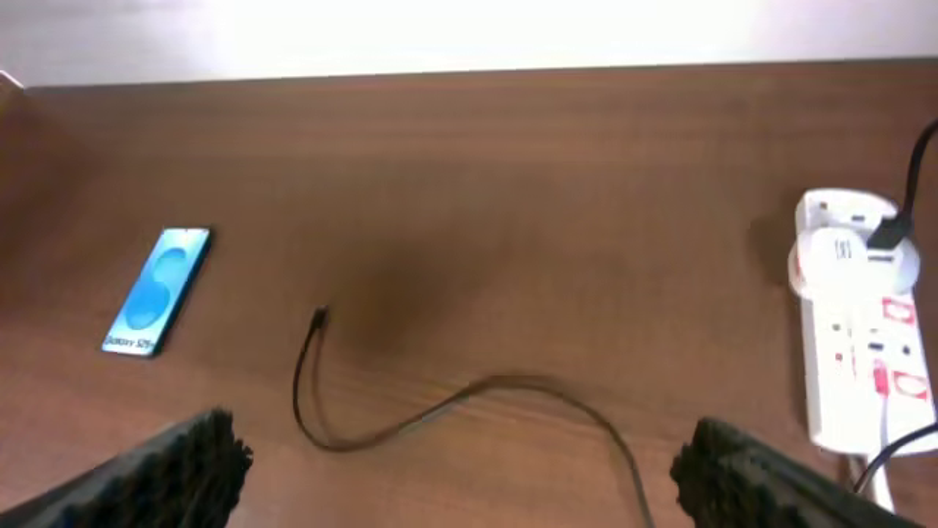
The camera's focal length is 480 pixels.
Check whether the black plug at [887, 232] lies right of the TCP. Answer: yep
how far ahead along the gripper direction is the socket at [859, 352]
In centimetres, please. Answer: 20.5
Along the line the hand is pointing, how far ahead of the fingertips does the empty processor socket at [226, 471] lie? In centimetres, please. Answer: no empty processor socket in this image
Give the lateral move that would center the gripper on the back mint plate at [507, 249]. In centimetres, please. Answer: not found
